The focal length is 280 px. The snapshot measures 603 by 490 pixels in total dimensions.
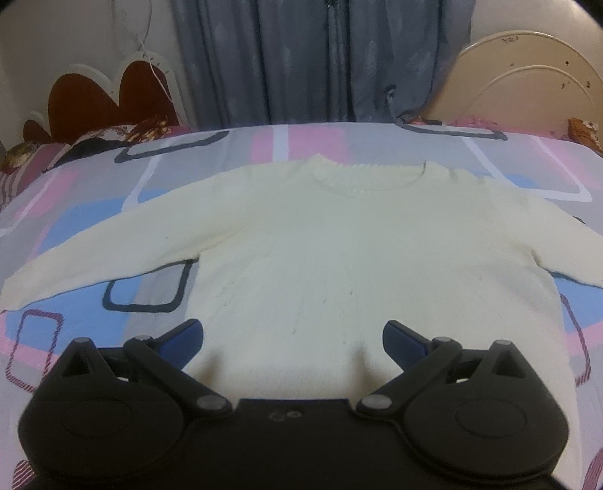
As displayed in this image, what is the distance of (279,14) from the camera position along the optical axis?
843mm

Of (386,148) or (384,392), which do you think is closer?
(384,392)

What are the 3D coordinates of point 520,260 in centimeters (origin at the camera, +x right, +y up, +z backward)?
(24.0, -0.8, -22.6)

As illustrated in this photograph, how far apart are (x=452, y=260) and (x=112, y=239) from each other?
39.5 centimetres

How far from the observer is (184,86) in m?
1.102

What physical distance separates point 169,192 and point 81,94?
4.897ft

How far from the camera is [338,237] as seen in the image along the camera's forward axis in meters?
0.272

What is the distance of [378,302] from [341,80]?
115.3cm

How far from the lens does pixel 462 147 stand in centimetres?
38.2

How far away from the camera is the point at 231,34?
89.0 centimetres

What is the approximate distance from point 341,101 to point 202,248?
1115 mm

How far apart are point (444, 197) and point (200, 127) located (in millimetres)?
1280

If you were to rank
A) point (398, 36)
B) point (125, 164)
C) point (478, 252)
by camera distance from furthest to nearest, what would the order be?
point (398, 36) → point (125, 164) → point (478, 252)

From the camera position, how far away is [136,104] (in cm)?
113.8

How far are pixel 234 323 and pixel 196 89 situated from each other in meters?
1.269

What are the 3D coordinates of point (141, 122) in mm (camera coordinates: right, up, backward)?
(-794, 678, -1169)

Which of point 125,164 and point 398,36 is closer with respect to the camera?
point 125,164

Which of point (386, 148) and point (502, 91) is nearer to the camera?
point (386, 148)

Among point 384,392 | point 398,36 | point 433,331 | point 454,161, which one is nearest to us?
point 384,392

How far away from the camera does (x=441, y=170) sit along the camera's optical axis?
1.088ft

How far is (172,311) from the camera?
0.778 feet

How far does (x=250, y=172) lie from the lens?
1.179 ft

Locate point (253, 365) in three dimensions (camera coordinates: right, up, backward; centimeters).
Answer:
(-3.2, -8.5, -19.7)
